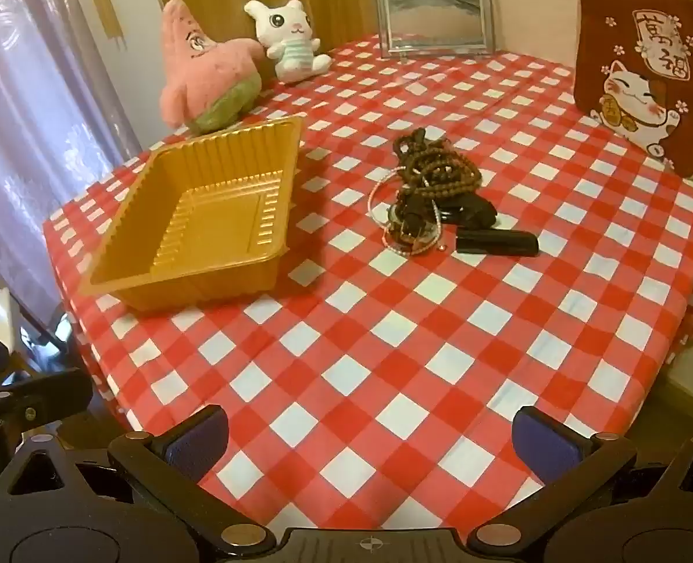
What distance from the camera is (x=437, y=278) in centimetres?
37.6

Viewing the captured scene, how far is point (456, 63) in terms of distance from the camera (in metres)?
0.716

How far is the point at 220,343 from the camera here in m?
0.367

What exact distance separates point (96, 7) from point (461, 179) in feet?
3.365

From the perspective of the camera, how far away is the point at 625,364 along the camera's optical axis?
27.6cm

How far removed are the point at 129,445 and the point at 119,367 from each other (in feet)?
1.104

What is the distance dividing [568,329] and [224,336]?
0.289 metres

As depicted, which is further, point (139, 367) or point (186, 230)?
point (186, 230)

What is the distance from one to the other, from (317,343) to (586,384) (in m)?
0.211

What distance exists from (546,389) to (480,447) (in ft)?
0.214

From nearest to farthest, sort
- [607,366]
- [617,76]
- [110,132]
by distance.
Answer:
[607,366] → [617,76] → [110,132]

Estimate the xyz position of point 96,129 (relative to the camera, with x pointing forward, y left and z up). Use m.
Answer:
(1.307, 0.901, 0.554)

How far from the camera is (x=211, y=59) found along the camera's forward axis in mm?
614

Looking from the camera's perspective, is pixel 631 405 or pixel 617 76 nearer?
pixel 631 405

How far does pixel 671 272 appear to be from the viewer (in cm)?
31.9

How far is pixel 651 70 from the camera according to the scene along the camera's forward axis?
15.14 inches

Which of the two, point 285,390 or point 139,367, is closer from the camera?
point 285,390

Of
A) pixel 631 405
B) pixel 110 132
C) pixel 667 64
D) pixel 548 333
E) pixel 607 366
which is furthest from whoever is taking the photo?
pixel 110 132

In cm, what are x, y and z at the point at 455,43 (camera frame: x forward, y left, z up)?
(71.7, -19.9, 45.5)

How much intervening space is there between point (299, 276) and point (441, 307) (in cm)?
13.6

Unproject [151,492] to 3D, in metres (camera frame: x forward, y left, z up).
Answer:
(0.063, 0.034, -0.036)

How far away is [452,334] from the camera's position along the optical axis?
33.1 centimetres

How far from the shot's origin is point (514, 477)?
0.796ft
